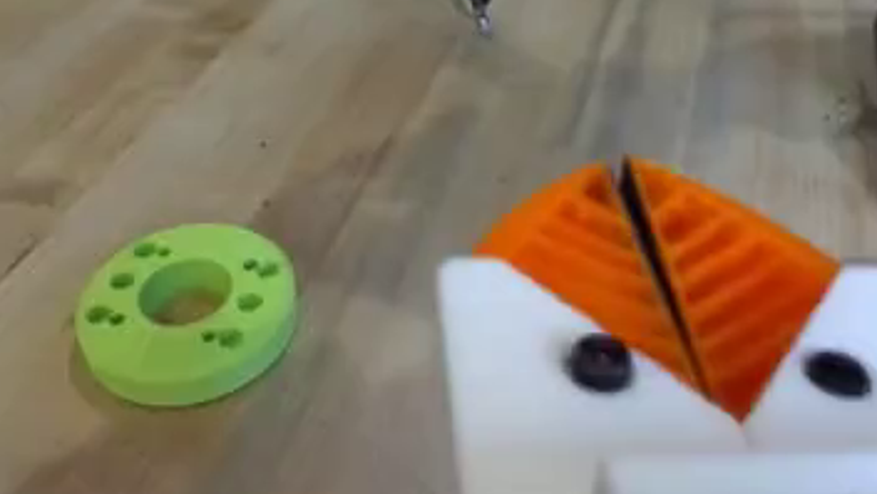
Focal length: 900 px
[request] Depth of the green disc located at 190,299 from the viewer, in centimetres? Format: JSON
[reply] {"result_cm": 38.5}
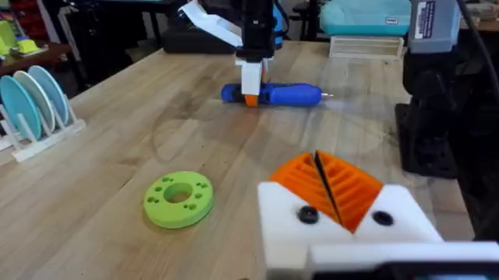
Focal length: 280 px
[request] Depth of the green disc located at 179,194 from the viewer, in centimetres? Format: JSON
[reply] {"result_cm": 38.8}
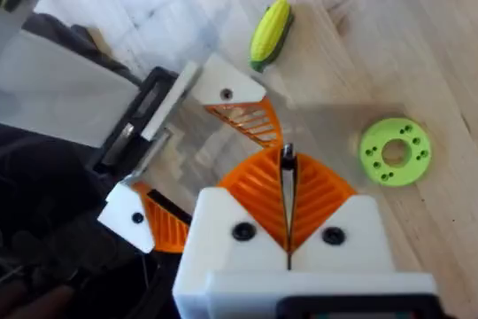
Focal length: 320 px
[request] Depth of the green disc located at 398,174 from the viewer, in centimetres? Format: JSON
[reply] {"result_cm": 41.3}
